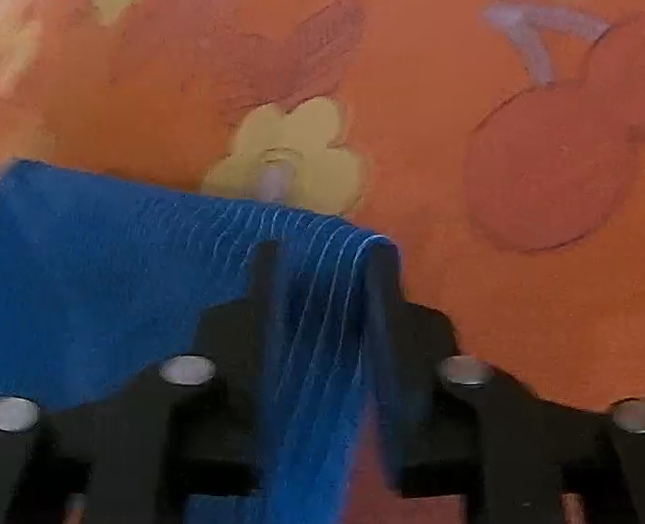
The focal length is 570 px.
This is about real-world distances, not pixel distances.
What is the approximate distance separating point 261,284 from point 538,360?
70mm

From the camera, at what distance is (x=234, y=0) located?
8.98 inches

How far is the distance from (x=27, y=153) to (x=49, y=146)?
0.027 metres

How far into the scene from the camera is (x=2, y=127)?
339 mm

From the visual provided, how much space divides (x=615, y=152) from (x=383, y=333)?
0.081m

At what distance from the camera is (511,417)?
0.074 m

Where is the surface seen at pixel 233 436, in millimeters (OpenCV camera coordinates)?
(-12, 25, 76)

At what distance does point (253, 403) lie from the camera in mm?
80

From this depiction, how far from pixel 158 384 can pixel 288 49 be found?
15.5 cm

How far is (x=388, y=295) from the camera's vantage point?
103 millimetres

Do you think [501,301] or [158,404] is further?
[501,301]

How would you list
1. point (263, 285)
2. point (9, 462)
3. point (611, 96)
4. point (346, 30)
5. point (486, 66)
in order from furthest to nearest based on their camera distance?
point (346, 30) > point (486, 66) > point (611, 96) > point (263, 285) > point (9, 462)

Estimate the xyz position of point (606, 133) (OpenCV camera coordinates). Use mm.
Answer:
(73, -29, 130)

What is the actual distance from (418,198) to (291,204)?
1.72 inches

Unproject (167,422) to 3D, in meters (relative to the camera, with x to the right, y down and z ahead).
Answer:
(-0.020, 0.022, 0.073)

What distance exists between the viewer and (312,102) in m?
0.187

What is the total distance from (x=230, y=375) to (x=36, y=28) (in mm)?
389

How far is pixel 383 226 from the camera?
161 millimetres

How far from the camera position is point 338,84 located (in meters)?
0.183

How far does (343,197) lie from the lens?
170mm

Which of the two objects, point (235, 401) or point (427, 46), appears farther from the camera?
point (427, 46)

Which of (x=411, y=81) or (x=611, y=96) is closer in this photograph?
(x=611, y=96)

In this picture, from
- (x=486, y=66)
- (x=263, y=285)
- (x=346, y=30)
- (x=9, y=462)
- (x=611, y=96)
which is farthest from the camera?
(x=346, y=30)
